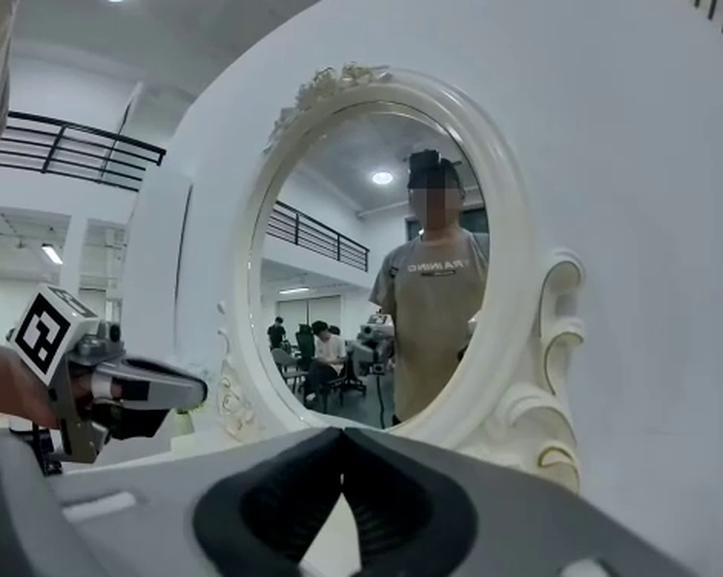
The point at column 295, row 209 sits 47.6 centimeters from the camera.
The camera is separated from the point at column 450, row 163 by 28.8 centimeters.
The distance from the camera to the point at column 444, row 137 is 29.1 centimeters.
The 3D distance between the point at column 295, row 209 and the point at column 444, row 137 comes to 31.8 centimeters.
